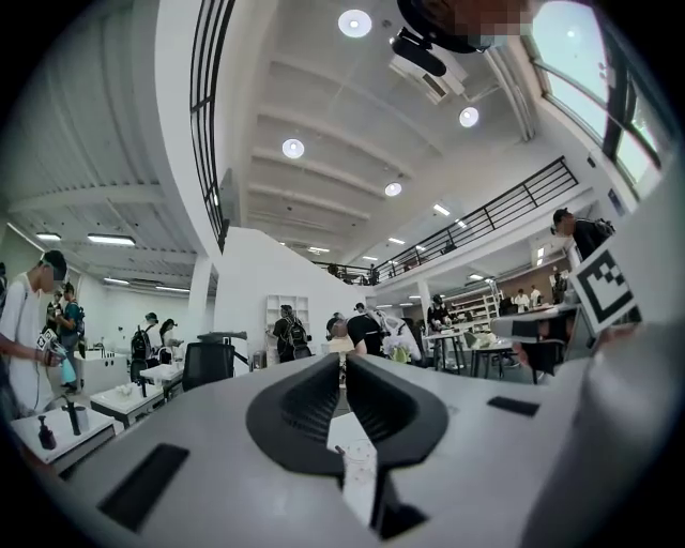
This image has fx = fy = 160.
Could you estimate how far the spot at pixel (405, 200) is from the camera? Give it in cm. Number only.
647.2
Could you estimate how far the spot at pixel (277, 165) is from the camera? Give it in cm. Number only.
503.8
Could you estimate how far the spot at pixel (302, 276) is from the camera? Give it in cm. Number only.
433.6
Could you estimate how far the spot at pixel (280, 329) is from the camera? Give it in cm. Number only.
287.8
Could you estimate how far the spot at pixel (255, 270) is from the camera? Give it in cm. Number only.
380.5
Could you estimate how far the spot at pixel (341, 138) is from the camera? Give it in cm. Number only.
418.0
